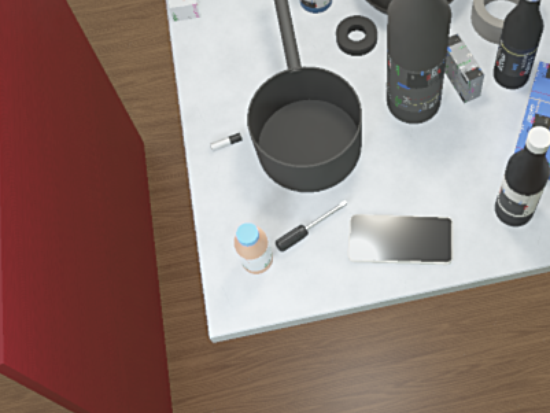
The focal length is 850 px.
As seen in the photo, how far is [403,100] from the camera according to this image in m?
1.265

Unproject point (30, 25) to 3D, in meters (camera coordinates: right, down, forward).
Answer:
(-0.425, -0.318, 1.529)

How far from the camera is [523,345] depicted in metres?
2.072

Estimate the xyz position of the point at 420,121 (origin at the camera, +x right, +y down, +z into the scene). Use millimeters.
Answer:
(228, -134, 1316)

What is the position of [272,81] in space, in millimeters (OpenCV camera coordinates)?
(-4, -188, 1281)

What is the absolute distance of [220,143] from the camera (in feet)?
4.369

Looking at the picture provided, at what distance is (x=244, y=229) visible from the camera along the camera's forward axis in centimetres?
117.0

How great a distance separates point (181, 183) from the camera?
235.6 cm

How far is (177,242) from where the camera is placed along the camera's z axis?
228.9cm

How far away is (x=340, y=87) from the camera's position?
1284mm

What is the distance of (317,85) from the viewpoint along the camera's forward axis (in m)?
1.315

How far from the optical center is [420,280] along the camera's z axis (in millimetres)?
1222
